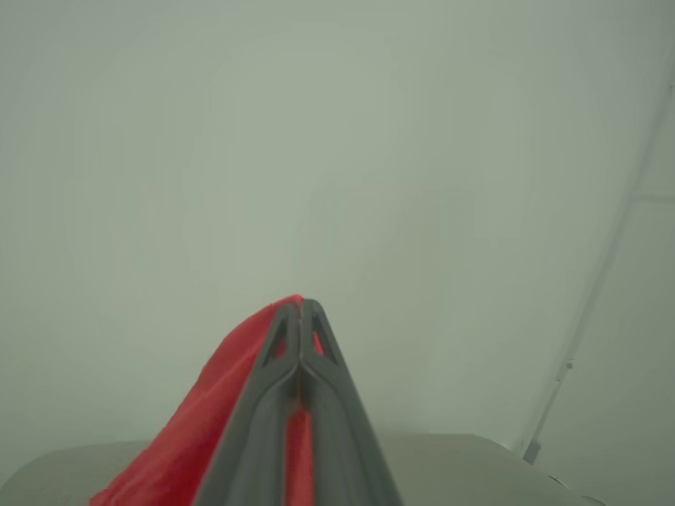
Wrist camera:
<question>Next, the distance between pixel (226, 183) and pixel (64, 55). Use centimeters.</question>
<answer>It comes to 29.5 cm.</answer>
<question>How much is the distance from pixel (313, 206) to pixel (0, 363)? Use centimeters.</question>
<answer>Straight line: 62.1 cm.</answer>
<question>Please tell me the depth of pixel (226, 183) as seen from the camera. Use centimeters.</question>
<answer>Pixel (226, 183) sits about 62.0 cm away.</answer>
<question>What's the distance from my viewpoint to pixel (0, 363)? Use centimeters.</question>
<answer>The depth is 48.6 cm.</answer>
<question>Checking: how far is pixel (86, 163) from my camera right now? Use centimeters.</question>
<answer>About 50.6 cm from the camera.</answer>
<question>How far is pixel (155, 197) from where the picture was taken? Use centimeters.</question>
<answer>Pixel (155, 197) sits about 56.5 cm away.</answer>
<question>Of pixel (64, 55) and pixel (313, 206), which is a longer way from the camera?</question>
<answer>That's pixel (313, 206).</answer>
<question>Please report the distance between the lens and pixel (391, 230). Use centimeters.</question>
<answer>It's about 76.6 cm away.</answer>
